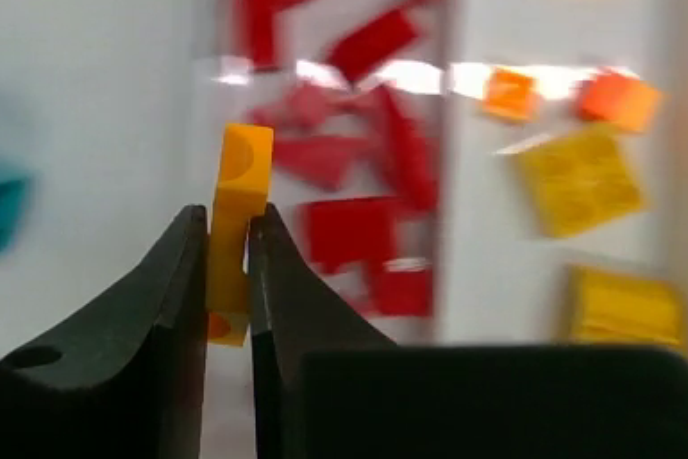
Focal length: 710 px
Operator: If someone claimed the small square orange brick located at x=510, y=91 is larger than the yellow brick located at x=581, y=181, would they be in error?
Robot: yes
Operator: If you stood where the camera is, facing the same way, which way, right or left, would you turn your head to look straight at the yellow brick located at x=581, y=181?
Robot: right
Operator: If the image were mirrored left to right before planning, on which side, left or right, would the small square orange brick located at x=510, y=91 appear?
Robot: left
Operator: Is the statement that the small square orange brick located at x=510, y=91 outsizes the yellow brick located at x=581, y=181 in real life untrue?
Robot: yes
